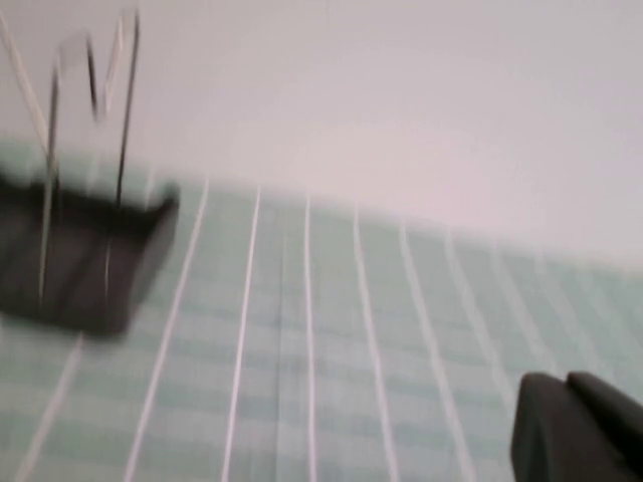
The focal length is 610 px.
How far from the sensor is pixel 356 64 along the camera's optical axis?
1.753 ft

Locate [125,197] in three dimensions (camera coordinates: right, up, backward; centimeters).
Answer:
(-15.8, 4.6, -49.7)

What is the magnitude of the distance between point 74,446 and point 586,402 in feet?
0.952

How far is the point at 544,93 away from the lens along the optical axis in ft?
1.841

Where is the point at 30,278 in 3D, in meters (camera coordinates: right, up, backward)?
(-0.194, -0.016, -0.413)

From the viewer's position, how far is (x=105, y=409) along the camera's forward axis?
34.7 cm

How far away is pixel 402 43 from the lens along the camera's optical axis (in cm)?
52.8

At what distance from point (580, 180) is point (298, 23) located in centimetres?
32.1

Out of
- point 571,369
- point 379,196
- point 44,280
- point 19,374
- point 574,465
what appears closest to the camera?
point 574,465

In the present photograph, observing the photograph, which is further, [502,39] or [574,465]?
[502,39]

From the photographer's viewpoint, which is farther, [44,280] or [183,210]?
[183,210]

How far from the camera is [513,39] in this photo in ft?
1.749

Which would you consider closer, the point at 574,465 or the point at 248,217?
the point at 574,465

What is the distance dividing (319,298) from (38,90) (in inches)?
11.19

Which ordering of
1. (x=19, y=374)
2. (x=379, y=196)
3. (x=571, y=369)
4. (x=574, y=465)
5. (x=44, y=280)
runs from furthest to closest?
(x=379, y=196), (x=571, y=369), (x=44, y=280), (x=19, y=374), (x=574, y=465)

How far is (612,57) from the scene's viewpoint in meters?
0.551

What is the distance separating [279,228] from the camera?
55.8 centimetres

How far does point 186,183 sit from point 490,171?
29.8 cm

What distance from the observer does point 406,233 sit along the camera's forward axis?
615mm

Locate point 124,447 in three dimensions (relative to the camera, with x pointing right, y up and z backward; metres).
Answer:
(-0.105, -0.104, -0.330)

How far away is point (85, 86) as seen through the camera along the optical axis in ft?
1.637

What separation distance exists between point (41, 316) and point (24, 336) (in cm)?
1.5

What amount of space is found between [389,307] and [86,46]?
317 millimetres
